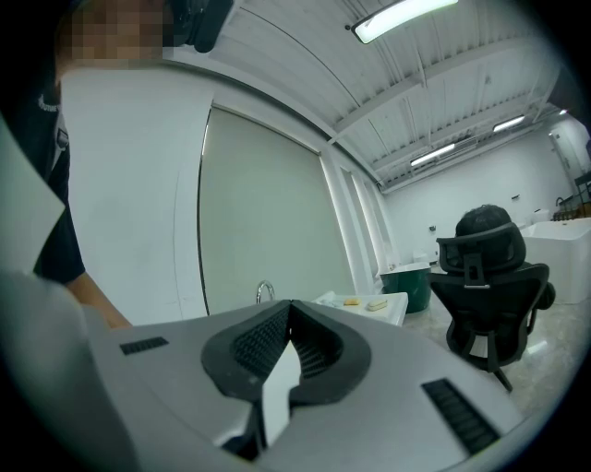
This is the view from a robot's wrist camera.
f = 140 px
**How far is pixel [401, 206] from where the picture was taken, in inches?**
139.7

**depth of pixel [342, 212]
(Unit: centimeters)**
168.3

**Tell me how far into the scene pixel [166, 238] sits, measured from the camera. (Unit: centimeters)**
42.3

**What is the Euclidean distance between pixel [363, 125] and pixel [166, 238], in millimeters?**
2758

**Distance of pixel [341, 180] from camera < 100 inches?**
Yep

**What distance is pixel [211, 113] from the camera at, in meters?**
0.869

